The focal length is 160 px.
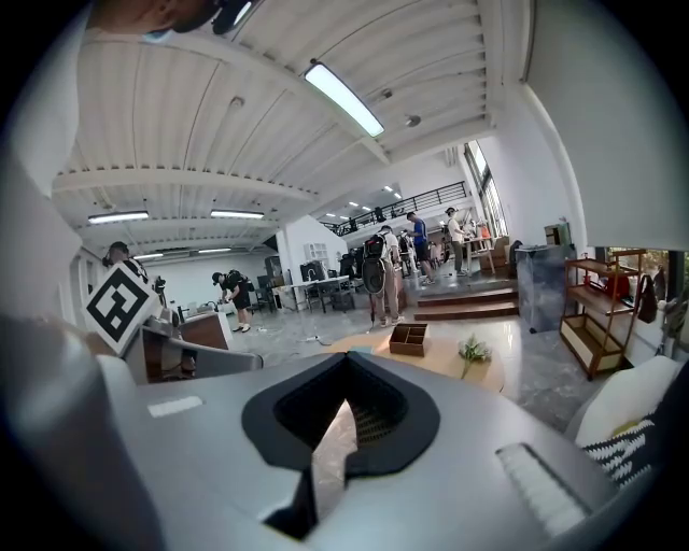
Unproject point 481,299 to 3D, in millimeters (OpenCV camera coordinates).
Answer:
(1894, 402, 1899)

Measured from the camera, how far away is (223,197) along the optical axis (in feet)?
8.554

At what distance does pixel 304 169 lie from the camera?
8.516 ft

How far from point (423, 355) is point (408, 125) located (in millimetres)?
2297

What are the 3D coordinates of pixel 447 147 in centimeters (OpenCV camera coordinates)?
(165.5, -206.1, 206.1)

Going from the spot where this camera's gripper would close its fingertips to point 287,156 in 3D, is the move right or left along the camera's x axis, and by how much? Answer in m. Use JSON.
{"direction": "left", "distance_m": 0.937}

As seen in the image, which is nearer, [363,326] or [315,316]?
[363,326]

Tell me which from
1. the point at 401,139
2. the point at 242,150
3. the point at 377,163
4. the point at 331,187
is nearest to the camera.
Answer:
the point at 242,150

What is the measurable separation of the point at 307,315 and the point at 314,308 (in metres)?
0.569

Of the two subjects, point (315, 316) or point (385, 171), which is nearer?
point (385, 171)

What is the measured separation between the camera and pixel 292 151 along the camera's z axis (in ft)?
6.763

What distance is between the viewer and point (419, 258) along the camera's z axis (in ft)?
10.671

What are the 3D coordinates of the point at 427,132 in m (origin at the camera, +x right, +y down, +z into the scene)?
(1.287, -2.235, 1.979)

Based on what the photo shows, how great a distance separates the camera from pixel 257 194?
2.956m

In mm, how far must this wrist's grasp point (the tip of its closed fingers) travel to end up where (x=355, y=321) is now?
2804

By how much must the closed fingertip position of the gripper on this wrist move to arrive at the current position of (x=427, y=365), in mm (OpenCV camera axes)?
(375, 381, 535)

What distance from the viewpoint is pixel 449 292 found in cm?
241.4

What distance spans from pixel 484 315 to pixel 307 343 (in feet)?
7.945

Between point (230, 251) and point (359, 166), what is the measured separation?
4609 mm

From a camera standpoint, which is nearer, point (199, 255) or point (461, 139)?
point (461, 139)

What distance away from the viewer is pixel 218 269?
424.5cm

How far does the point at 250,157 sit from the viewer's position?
1897 mm

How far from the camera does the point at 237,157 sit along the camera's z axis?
69.62 inches

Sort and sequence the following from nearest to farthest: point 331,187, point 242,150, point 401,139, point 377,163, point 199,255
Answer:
1. point 242,150
2. point 401,139
3. point 377,163
4. point 331,187
5. point 199,255

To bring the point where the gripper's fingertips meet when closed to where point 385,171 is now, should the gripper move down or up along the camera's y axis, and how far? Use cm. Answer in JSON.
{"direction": "up", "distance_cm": 190.0}

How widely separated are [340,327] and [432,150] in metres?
3.331

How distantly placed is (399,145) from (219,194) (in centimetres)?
345.2
